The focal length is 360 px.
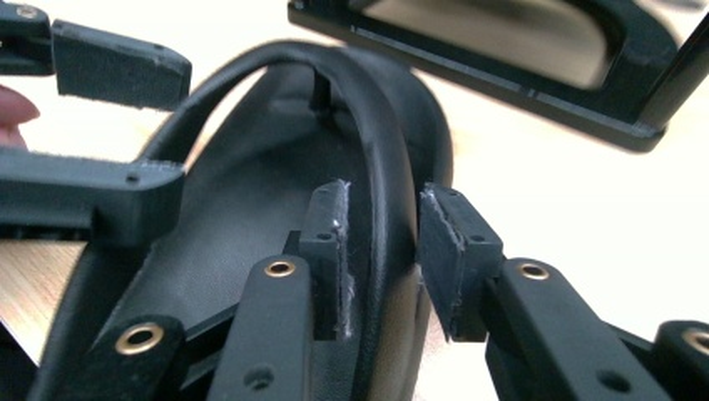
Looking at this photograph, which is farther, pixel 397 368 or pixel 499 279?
pixel 397 368

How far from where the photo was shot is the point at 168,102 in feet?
0.423

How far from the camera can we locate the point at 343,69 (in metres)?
0.130

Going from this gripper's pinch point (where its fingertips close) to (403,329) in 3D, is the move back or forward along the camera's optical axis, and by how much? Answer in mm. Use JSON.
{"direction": "back", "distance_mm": 21}

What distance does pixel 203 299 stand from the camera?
129 millimetres

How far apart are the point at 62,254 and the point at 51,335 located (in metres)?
0.050

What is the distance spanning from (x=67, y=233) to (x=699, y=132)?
0.309m

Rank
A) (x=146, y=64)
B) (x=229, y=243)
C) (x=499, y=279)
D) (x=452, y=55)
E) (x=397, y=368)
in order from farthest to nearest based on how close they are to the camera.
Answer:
1. (x=452, y=55)
2. (x=229, y=243)
3. (x=146, y=64)
4. (x=397, y=368)
5. (x=499, y=279)

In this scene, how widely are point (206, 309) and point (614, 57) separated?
0.300 metres

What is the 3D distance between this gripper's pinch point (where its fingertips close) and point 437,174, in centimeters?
4.1

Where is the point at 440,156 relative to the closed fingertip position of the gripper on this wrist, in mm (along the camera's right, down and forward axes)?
(26, -24, 36)

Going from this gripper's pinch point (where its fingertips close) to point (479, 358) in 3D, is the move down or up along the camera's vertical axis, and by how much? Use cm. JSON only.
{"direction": "down", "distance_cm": 5.0}

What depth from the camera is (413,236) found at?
0.319 ft

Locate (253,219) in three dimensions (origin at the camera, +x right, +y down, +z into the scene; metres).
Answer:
(-0.042, 0.008, 0.152)

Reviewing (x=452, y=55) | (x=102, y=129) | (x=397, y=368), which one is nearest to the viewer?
(x=397, y=368)

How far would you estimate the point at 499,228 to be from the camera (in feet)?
0.550

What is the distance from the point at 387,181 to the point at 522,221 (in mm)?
105

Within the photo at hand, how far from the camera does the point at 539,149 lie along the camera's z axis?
203 mm

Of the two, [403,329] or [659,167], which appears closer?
[403,329]

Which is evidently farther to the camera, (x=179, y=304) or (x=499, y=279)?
(x=179, y=304)

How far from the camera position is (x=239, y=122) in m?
0.184

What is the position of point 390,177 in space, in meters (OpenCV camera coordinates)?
(0.010, -0.006, 0.095)

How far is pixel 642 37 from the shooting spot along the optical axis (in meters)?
0.264

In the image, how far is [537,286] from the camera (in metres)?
0.063

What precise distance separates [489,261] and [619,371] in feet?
0.094

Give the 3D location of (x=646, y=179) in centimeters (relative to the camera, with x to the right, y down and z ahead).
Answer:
(15.5, -1.1, 19.1)
